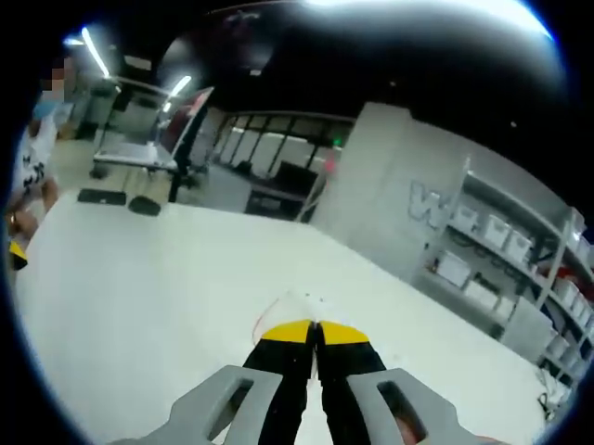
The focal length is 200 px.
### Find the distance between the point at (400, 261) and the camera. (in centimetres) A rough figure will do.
218 centimetres

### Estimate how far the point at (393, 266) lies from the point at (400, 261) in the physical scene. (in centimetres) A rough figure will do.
10 centimetres

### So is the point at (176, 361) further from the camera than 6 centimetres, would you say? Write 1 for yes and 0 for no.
1

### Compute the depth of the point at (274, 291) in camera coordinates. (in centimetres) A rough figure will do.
37 centimetres

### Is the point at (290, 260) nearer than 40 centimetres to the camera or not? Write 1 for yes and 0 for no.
0

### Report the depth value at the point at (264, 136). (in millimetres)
4146 millimetres

